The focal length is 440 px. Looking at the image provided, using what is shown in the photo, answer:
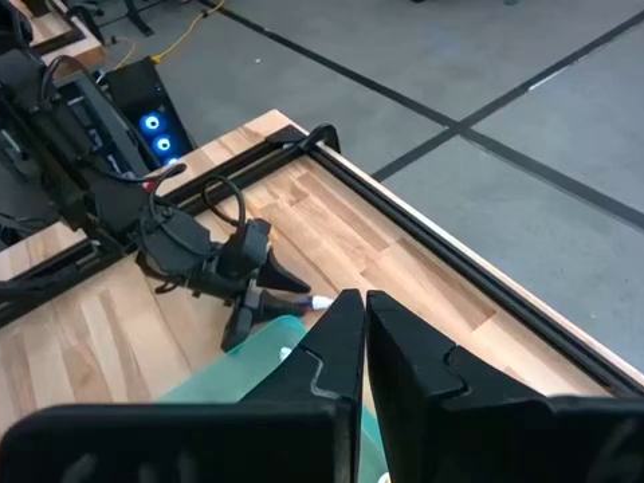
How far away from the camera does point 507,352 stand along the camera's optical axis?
1.624 feet

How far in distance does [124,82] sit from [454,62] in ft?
6.016

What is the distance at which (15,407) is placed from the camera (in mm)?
568

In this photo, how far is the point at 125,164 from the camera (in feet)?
6.012

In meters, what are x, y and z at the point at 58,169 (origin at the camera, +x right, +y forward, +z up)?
(-0.278, 0.463, 0.076)

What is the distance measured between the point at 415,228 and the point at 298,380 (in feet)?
1.920

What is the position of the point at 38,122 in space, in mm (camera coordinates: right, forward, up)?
(-277, 427, 116)

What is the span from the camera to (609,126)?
1.962 meters

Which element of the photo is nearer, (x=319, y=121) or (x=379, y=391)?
(x=379, y=391)

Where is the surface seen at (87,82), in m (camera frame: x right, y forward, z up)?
(-0.821, 1.533, 0.558)

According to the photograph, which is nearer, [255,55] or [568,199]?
[568,199]

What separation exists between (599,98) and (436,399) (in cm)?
255.5

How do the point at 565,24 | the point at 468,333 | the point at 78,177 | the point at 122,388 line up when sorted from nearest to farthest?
the point at 78,177 → the point at 468,333 → the point at 122,388 → the point at 565,24

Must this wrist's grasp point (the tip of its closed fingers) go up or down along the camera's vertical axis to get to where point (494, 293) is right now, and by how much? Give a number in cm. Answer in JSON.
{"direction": "down", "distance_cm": 4.6}

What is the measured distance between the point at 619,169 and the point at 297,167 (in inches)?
63.73

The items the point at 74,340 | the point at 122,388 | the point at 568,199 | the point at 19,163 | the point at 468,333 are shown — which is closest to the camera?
the point at 468,333

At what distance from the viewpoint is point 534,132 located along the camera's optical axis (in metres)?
2.033

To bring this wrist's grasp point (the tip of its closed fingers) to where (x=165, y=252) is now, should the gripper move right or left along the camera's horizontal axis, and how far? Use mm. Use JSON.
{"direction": "left", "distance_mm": 174}

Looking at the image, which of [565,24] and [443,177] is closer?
[443,177]

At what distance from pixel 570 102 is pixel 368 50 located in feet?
4.355

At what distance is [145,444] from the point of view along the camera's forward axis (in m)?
0.035

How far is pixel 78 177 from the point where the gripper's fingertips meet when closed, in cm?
45.8

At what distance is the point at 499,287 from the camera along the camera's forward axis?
0.538 m

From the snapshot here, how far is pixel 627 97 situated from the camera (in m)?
2.075

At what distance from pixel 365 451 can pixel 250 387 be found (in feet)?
0.508

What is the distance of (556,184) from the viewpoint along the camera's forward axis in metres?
1.797

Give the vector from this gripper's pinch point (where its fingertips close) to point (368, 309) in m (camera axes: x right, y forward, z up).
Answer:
(-0.002, -0.014, 0.003)
